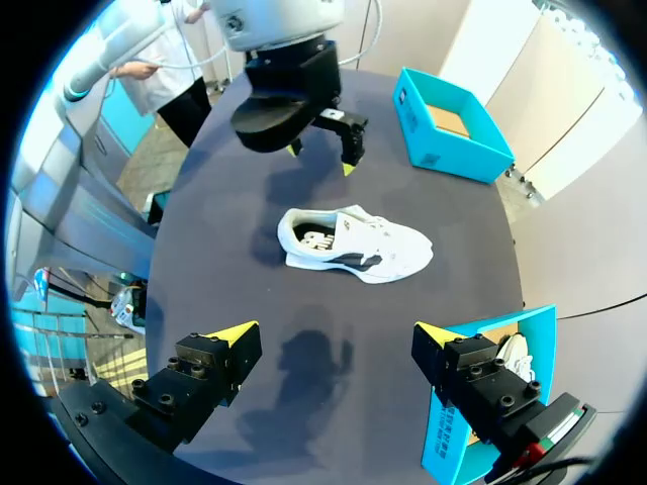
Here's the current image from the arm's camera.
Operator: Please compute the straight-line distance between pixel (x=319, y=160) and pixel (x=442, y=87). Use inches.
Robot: 22.4
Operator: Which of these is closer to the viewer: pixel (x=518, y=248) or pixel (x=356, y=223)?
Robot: pixel (x=356, y=223)
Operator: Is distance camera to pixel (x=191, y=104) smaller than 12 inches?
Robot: No.
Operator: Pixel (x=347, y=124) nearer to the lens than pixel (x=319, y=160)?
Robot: Yes.
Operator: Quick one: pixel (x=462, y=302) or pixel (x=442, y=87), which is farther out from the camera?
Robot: pixel (x=442, y=87)
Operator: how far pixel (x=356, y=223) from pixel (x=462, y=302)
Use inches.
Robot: 12.2
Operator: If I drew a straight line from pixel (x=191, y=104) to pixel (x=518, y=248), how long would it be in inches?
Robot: 90.7
